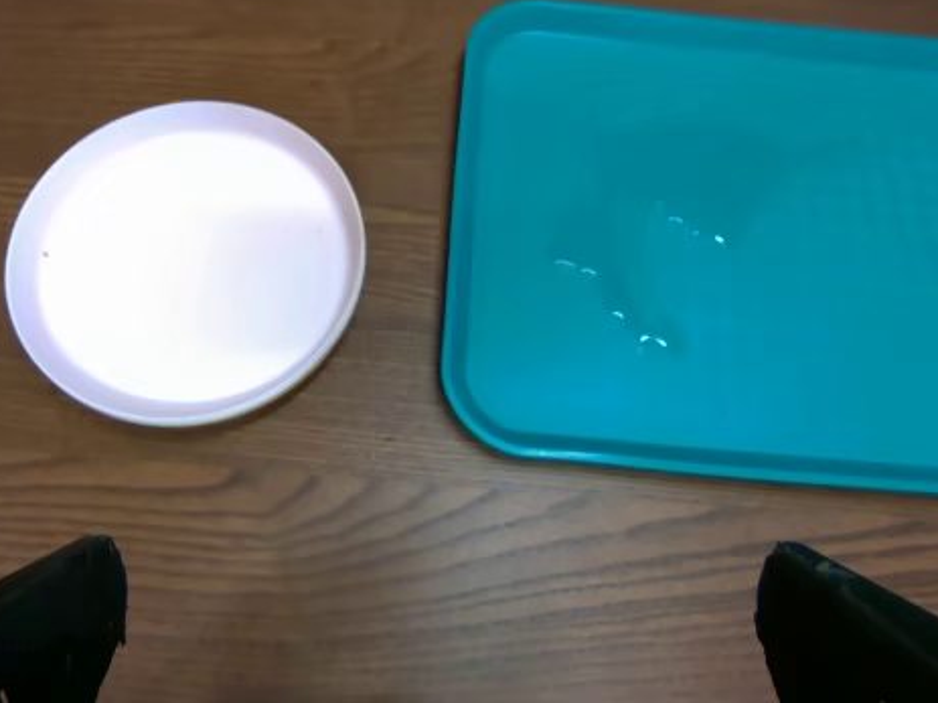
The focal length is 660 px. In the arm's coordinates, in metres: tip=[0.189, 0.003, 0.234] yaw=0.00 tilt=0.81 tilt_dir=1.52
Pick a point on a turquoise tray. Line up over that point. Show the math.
Turquoise tray: at (770, 238)
Spot straight below the gripper: (406, 579)
Offset right in the picture ≈ 0.213 m
Offset up in the picture ≈ 0.196 m
Picture right, in the arm's axes = (cos(yaw), sin(yaw)) = (cos(0.00), sin(0.00)) = (1.000, 0.000)
Picture up, in the arm's axes = (-sin(yaw), cos(yaw)) = (0.000, 1.000)
Move = offset right × picture right + offset up × picture up = 0.213 × (1.000, 0.000) + 0.196 × (0.000, 1.000) = (0.213, 0.196) m
Goal = tip + move = (0.189, 0.003) + (0.213, 0.196) = (0.402, 0.199) m
Length of the move = √(0.213² + 0.196²) = 0.289 m
Lined up already (within 0.02 m)? 0.289 ≥ 0.02, so no
